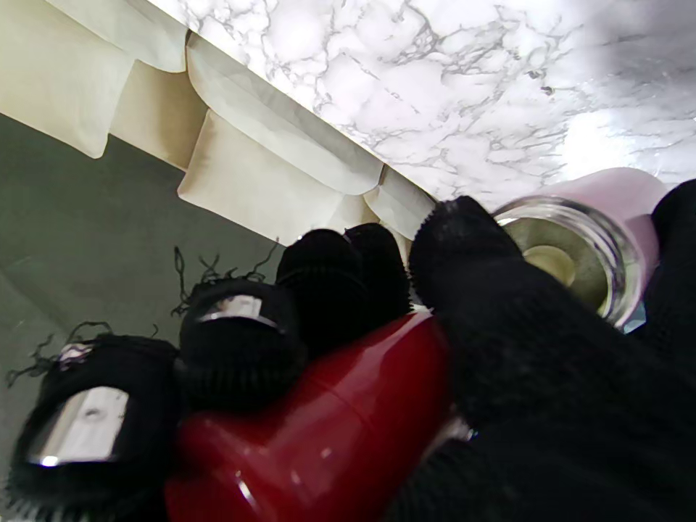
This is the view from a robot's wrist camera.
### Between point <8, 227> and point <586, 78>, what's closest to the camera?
point <586, 78>

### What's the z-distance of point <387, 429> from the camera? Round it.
3 inches

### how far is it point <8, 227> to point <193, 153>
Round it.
11 inches

